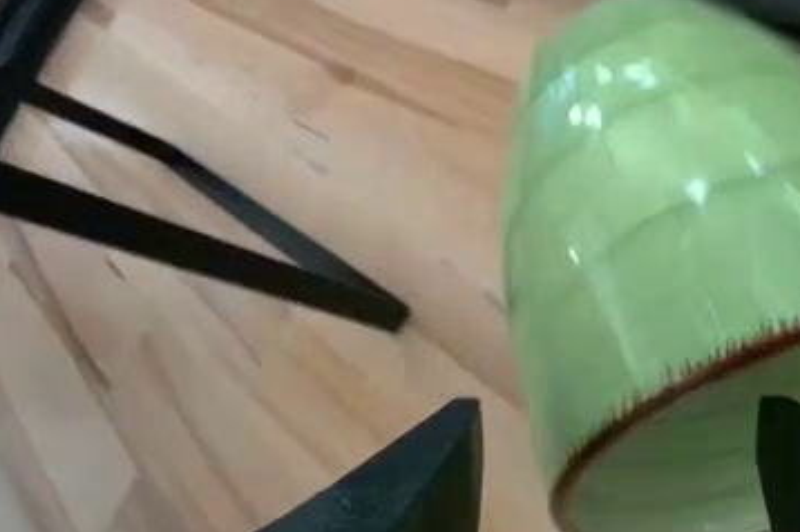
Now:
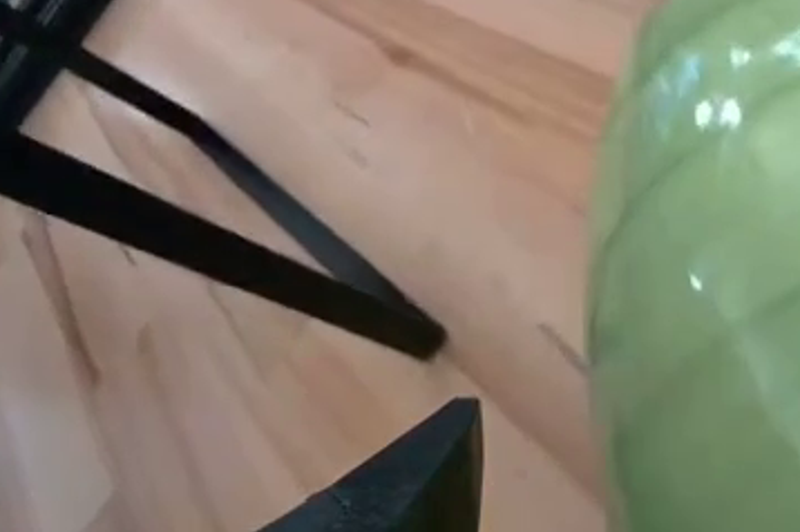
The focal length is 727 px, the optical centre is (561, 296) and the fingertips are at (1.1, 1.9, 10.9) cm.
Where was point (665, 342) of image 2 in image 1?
[550, 281]
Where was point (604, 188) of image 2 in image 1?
[510, 178]
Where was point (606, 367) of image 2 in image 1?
[520, 309]
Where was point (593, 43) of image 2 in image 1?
[506, 55]
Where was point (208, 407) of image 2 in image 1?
[214, 395]
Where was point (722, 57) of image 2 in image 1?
[592, 77]
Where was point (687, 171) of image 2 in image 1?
[565, 162]
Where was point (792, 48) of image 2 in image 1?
[639, 74]
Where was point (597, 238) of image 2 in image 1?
[506, 215]
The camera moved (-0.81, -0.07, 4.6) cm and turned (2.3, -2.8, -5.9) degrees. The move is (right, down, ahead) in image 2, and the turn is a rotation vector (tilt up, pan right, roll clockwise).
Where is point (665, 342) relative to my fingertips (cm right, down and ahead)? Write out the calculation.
In image 1: (550, 281)
Lens distortion: small
With the camera's turn undone = (550, 281) rotated by (-2.3, 2.8, 5.9) degrees = (586, 311)
Disparity in x = 586 - 665 = -79 px
Pixels from centre = 586 - 561 = 25 px
Depth = (focal length * move right - pixels from centre * move ahead) / disparity = (727 * (-0.81) - 25 * 4.6) / (-79) = (-588.87 - 115) / (-79) = -703.87 / (-79) = 8.9 cm
Right of the camera = (x - centre x) * depth / focal length = (665 - 561) * 8.9 / 727 = 1.3 cm
Down from the camera = (y - centre y) * depth / focal length = (342 - 296) * 8.9 / 727 = 0.6 cm
From the fingertips = (right, down, depth) - fingertips = (1.3, 0.6, 8.9) - (1.1, 1.9, 10.9) = (0.2, -1.3, -2.0) cm
Is that point where the fingertips would close? no
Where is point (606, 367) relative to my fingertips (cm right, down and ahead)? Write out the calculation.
In image 1: (520, 309)
Lens distortion: small
With the camera's turn undone = (520, 309) rotated by (-2.3, 2.8, 5.9) degrees = (553, 336)
Disparity in x = 553 - 606 = -53 px
Pixels from centre = 553 - 561 = -8 px
Depth = (focal length * move right - pixels from centre * move ahead) / disparity = (727 * (-0.81) - (-8) * 4.6) / (-53) = (-588.87 - (-36.8)) / (-53) = -552.07 / (-53) = 10.4 cm
Right of the camera = (x - centre x) * depth / focal length = (606 - 561) * 10.4 / 727 = 0.6 cm
Down from the camera = (y - centre y) * depth / focal length = (367 - 296) * 10.4 / 727 = 1.0 cm
From the fingertips = (right, down, depth) - fingertips = (0.6, 1.0, 10.4) - (1.1, 1.9, 10.9) = (-0.5, -0.9, -0.5) cm
Is that point where the fingertips would close? yes
